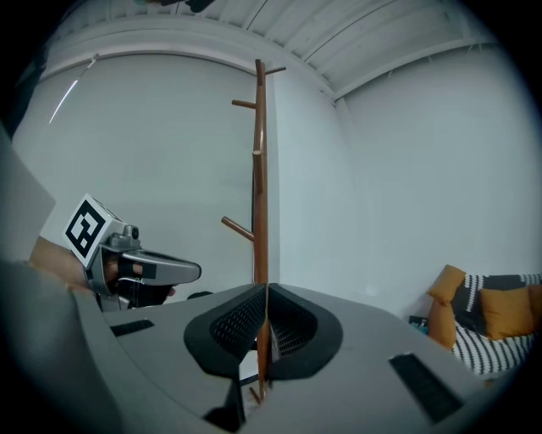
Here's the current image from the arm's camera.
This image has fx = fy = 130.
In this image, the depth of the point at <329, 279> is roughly 79.3 centimetres.
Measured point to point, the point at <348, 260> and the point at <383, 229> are 43.3 centimetres apart.
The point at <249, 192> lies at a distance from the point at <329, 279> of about 79.7 centimetres.
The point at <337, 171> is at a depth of 94.0 centimetres.
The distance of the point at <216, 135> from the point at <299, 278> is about 98.6 centimetres.
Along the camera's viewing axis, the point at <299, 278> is 65.1 centimetres out.
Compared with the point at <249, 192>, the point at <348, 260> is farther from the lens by 14.3 centimetres.
